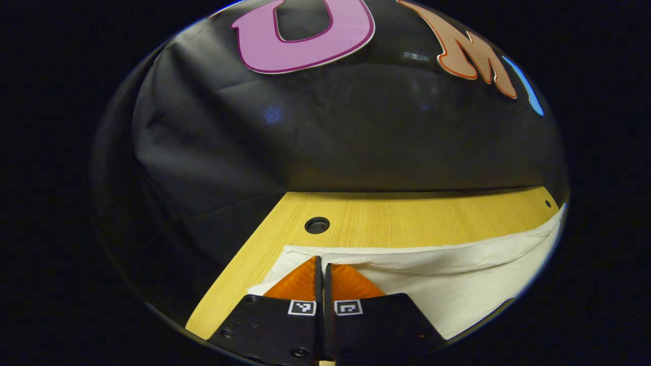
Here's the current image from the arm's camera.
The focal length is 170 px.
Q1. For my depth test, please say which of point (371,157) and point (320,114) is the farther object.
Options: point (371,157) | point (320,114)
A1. point (371,157)

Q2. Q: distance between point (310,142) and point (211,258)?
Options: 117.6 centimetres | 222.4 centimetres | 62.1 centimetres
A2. 62.1 centimetres

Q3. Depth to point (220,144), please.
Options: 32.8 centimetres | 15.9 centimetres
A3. 32.8 centimetres

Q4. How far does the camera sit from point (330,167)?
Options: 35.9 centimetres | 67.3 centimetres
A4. 35.9 centimetres

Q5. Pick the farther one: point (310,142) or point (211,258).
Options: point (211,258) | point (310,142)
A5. point (211,258)

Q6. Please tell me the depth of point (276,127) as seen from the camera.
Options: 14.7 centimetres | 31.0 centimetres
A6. 31.0 centimetres

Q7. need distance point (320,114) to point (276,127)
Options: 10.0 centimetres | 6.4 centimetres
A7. 10.0 centimetres

